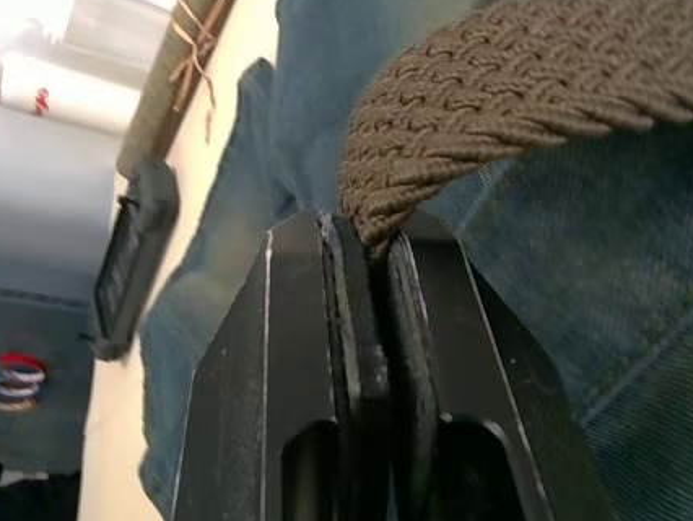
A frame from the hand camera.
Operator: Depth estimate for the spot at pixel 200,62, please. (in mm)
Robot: 595mm
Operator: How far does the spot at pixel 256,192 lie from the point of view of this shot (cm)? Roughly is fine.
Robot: 39cm
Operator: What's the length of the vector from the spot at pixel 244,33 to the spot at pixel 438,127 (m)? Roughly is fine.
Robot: 0.47m
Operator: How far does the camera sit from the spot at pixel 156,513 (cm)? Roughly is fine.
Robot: 47cm
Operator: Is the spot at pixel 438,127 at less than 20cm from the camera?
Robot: Yes
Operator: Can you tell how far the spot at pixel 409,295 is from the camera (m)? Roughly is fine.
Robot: 0.07m
